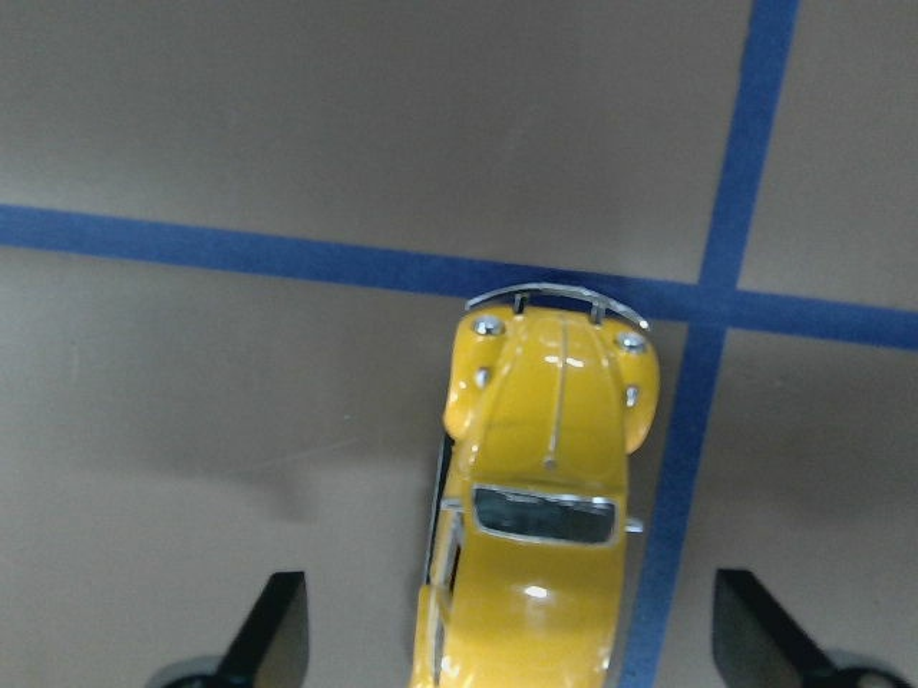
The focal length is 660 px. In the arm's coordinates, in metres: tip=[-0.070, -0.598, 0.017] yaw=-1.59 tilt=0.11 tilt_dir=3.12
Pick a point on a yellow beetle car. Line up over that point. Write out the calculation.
Yellow beetle car: at (545, 531)
Where the gripper would land: (514, 584)
Error right in the image ≈ 0.005 m
Error up in the image ≈ 0.023 m
Image right, in the arm's axes = (cos(yaw), sin(yaw)) = (cos(-1.59), sin(-1.59)) = (-0.019, -1.000)
Image up, in the arm's axes = (-sin(yaw), cos(yaw)) = (1.000, -0.019)
Move = error right × image right + error up × image up = 0.005 × (-0.019, -1.000) + 0.023 × (1.000, -0.019) = (0.023, -0.005) m
New position = tip + move = (-0.070, -0.598) + (0.023, -0.005) = (-0.047, -0.603) m
Distance to move = √(0.023² + (-0.005)²) = 0.024 m
Lined up already (within 0.02 m)? 0.024 ≥ 0.02, so no
